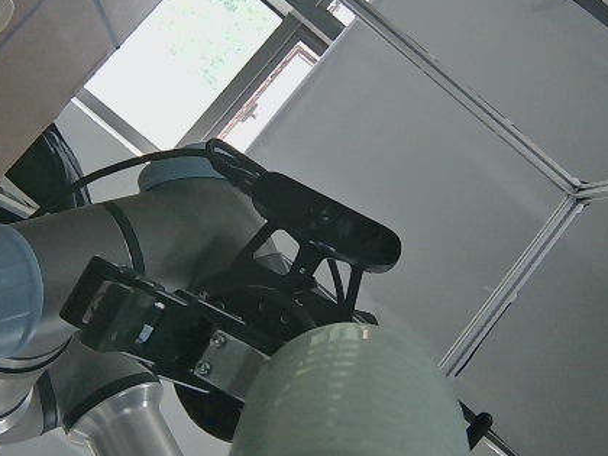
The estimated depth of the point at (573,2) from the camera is 266 centimeters.
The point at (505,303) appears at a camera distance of 135 centimeters.
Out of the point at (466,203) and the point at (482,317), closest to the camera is the point at (482,317).
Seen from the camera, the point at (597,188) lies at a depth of 132 centimeters.
